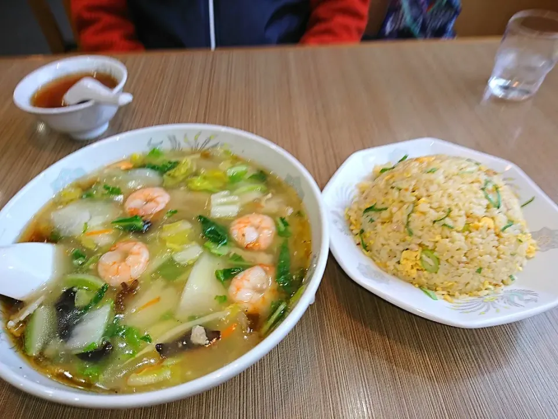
<question>How much distance separates the camera from the brown sauce at (63, 85)? Report lengths in cm. A rough figure will do.</question>
<answer>53 centimetres</answer>
<question>Is the green leafy vegetable at (285, 269) out past 50 centimetres from the camera?</question>
<answer>no</answer>
<question>Camera-to-white plastic spoon at (95, 93) range? Report lengths in cm. A rough figure will do.</question>
<answer>48 centimetres</answer>
<question>Which sits closer to the camera, the shrimp at (124, 263) or the small sauce bowl at (77, 113), in this frame?</question>
<answer>the shrimp</answer>
<question>Which is farther away in this picture, the point at (528, 114) or the point at (225, 273)?</question>
<answer>the point at (528, 114)</answer>
<question>Tell me the distance from the viewpoint to the point at (194, 78). Report lengths in cm. A rough figure will do.</question>
<answer>62 centimetres</answer>
